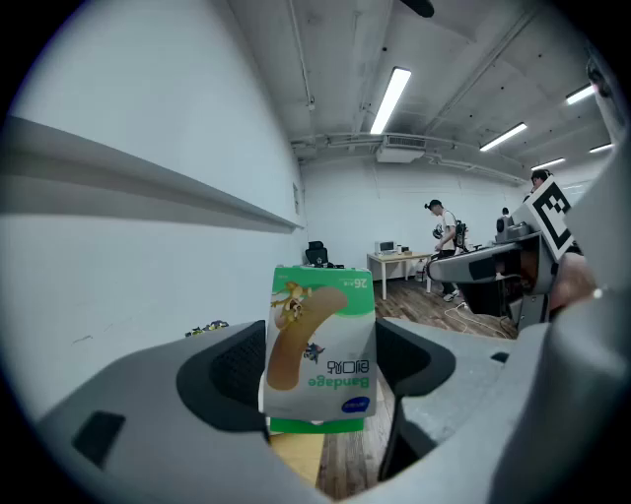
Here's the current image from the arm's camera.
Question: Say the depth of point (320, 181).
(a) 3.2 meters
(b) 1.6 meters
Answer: (a) 3.2 meters

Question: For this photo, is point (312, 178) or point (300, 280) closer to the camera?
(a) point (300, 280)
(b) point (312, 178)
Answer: (a) point (300, 280)

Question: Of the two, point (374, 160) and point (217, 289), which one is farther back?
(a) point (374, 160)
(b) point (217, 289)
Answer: (a) point (374, 160)

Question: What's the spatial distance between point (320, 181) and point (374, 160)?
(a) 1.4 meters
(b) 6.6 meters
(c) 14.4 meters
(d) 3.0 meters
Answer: (a) 1.4 meters

